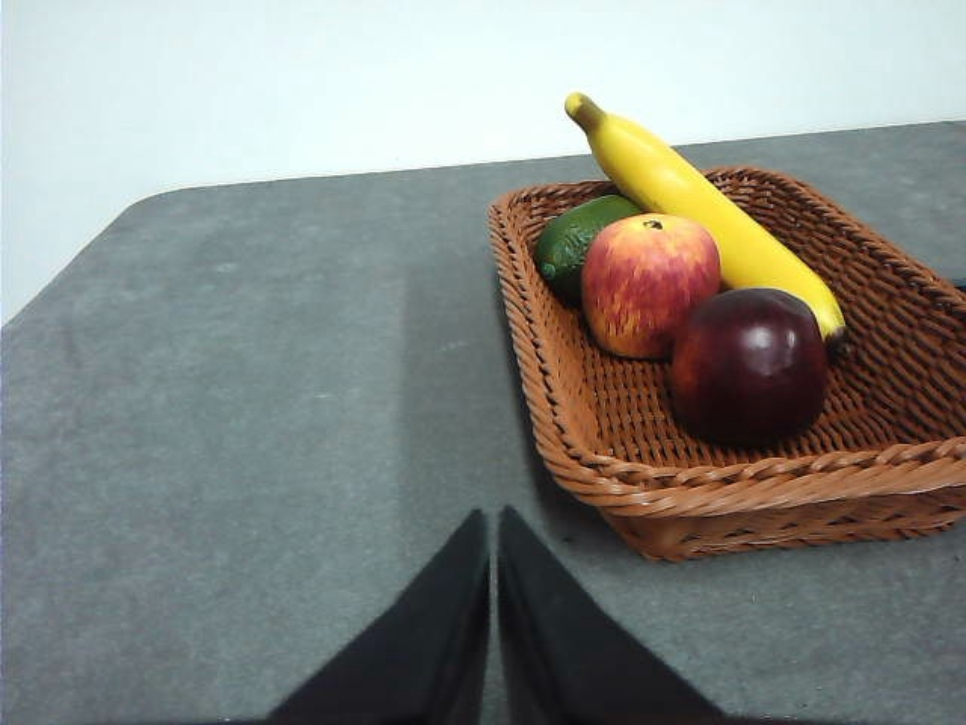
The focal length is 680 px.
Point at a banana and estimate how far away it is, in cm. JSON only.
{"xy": [702, 209], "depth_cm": 38.9}
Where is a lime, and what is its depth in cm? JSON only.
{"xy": [581, 240], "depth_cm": 38.5}
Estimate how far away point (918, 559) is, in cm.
25.6
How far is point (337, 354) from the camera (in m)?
0.405
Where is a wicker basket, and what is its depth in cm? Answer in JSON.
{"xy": [725, 490], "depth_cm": 20.8}
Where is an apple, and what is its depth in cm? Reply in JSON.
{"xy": [649, 281], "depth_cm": 32.3}
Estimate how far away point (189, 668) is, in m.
0.235
